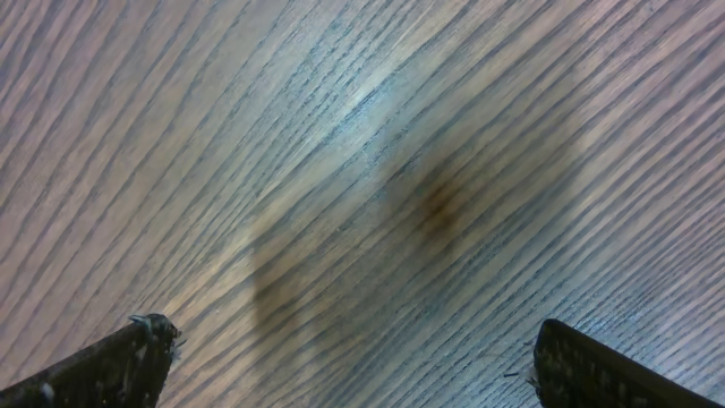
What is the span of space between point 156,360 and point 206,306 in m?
0.070

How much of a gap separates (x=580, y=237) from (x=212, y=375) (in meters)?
0.156

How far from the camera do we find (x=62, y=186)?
0.155 meters

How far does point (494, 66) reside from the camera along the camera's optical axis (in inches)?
4.93

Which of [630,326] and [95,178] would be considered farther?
[95,178]

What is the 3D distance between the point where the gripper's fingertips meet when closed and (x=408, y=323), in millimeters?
51

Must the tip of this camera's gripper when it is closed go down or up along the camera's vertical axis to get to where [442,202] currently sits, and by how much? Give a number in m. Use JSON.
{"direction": "up", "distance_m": 0.035}

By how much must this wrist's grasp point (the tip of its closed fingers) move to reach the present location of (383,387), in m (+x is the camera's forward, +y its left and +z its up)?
(0.051, -0.010, -0.038)

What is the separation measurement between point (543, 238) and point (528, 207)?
12 mm

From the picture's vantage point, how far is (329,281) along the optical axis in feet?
0.470

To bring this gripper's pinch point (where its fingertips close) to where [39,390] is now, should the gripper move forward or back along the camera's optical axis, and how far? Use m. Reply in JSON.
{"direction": "back", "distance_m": 0.035}

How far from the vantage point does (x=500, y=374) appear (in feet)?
0.453

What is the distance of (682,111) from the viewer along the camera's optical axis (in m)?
0.119

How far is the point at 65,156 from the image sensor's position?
15.3cm

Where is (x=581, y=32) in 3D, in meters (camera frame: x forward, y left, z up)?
(0.120, -0.073, 0.056)

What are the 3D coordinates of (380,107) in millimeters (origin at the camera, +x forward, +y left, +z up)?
(132, -7, 34)

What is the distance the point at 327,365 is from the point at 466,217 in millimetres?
81

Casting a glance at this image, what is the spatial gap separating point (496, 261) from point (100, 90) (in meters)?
0.169

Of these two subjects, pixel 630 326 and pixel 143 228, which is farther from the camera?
pixel 143 228

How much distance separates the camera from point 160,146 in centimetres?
14.7

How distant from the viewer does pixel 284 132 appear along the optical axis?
13.9 centimetres

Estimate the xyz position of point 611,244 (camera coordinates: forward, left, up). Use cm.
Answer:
(12.7, -8.8, -1.5)

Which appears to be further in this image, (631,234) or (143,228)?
(143,228)

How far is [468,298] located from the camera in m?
0.136

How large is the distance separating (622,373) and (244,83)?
0.456 ft
